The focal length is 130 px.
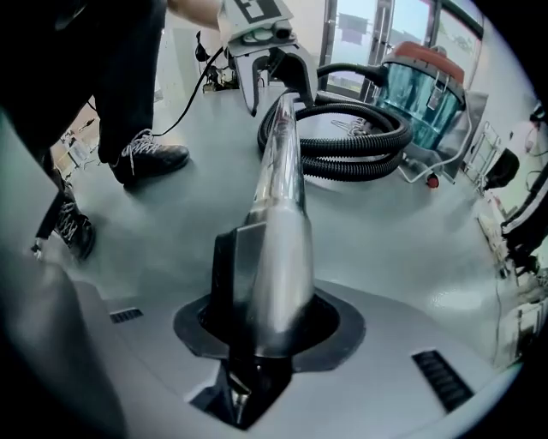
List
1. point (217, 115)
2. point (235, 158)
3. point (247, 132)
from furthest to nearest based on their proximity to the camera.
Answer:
point (217, 115), point (247, 132), point (235, 158)

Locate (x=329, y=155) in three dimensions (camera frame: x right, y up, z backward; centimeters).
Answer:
(10.1, 10.1, -19.7)

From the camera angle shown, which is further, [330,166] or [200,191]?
[200,191]

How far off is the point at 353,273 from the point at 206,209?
25.5cm

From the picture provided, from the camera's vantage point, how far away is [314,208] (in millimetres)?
217

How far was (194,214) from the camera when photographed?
21.0 centimetres

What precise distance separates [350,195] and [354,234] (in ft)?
0.292

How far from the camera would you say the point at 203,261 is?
166 mm

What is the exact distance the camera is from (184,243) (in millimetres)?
179

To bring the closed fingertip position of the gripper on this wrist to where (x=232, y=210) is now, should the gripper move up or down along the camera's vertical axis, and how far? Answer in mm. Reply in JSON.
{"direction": "up", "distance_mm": 61}

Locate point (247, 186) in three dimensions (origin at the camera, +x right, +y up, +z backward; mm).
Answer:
(-43, 55, -246)

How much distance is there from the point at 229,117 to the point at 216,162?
1.311ft

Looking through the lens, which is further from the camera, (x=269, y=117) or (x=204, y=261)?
(x=269, y=117)

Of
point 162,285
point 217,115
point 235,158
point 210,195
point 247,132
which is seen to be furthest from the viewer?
point 217,115

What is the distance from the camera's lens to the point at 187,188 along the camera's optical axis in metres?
0.248

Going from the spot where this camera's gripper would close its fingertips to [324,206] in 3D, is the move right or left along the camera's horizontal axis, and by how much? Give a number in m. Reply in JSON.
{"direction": "right", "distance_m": 0.104}

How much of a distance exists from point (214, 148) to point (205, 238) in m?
0.282

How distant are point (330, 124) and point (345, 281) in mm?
621

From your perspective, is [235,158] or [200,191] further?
[235,158]

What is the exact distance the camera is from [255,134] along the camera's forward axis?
1.273 ft

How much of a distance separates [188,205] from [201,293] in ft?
0.521

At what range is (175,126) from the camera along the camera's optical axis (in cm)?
52.4

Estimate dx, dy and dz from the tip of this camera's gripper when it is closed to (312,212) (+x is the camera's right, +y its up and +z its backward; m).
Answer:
(0.079, 0.058, -0.107)

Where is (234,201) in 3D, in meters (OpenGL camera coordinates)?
(-0.064, 0.023, -0.225)

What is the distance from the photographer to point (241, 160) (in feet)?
0.976

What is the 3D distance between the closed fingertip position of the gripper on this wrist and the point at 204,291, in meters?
0.098

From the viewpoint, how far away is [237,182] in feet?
0.833
